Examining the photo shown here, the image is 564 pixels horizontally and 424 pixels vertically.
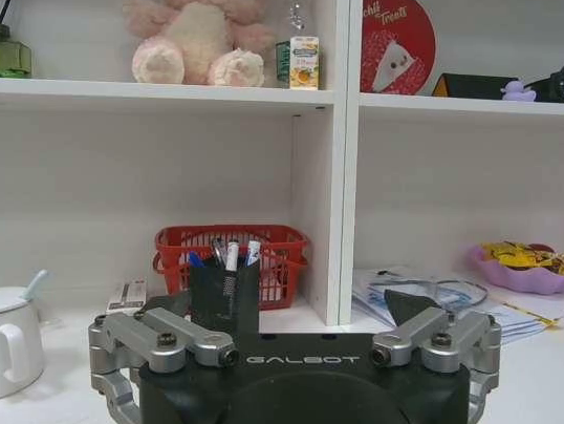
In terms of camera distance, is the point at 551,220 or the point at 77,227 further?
the point at 551,220

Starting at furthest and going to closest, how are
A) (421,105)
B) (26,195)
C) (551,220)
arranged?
(551,220) → (26,195) → (421,105)

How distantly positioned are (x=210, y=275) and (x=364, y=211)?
17.22 inches

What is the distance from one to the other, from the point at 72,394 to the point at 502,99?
77.5cm

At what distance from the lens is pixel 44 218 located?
0.73 m

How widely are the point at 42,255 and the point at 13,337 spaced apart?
38.5cm

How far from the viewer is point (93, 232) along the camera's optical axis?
0.75m

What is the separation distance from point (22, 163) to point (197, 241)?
1.120ft

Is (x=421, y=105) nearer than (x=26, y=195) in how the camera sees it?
Yes

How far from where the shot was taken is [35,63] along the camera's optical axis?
0.69 meters

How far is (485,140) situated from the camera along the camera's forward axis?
903 mm

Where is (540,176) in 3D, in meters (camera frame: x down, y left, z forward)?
(-0.081, -0.592, 0.951)

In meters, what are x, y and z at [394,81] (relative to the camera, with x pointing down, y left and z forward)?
(-0.242, -0.208, 0.760)

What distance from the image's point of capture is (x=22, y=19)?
0.68 meters

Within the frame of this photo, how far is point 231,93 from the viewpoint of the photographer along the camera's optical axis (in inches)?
21.31

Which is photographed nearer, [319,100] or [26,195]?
[319,100]

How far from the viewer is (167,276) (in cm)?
63.9

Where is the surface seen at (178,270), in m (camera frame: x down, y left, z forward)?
(0.088, 0.157, 0.621)

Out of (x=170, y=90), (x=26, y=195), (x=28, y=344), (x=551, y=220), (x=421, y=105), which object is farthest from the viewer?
(x=551, y=220)

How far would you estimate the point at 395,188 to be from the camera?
2.867 ft

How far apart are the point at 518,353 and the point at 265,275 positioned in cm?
36.7

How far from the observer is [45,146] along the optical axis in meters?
0.71

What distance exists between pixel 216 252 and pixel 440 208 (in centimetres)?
54.5
